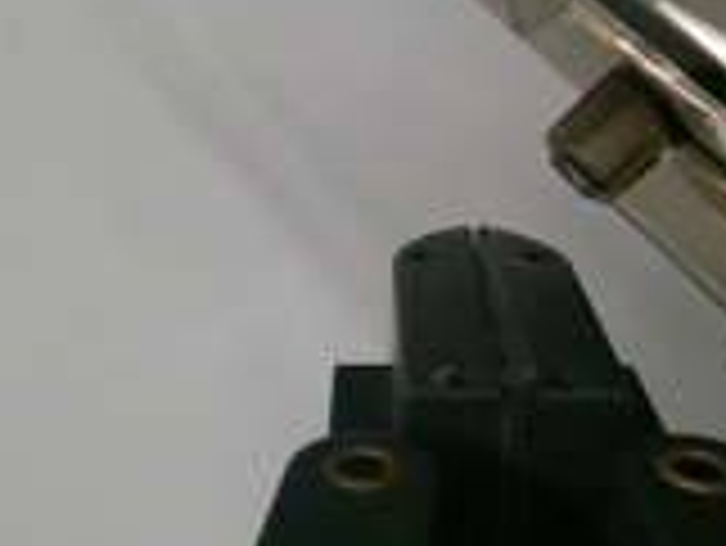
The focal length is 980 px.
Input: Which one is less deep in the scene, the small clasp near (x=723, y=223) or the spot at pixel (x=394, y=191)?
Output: the small clasp near (x=723, y=223)
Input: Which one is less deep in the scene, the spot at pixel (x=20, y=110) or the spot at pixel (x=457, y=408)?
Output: the spot at pixel (x=457, y=408)
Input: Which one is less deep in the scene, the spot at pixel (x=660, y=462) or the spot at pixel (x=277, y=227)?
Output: the spot at pixel (x=660, y=462)
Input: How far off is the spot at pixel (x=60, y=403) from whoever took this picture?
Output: approx. 19.4 cm
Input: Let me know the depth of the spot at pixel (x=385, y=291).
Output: approx. 18.3 cm
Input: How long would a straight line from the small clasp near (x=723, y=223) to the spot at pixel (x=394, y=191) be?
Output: approx. 10.3 cm
